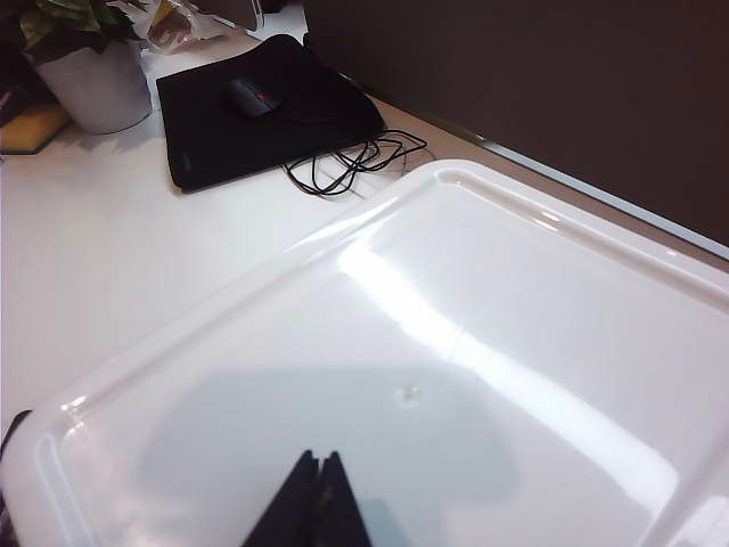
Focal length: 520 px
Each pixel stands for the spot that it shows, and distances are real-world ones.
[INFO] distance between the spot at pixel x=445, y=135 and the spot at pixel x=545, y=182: 16.1 centimeters
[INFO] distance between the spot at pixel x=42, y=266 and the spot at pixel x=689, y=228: 67.6 centimeters
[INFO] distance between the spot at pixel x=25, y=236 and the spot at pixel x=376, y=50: 50.8 centimeters
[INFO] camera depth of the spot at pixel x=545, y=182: 57.5 centimeters
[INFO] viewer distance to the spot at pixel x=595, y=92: 47.5 centimeters
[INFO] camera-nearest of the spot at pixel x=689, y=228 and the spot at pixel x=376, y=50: the spot at pixel x=689, y=228
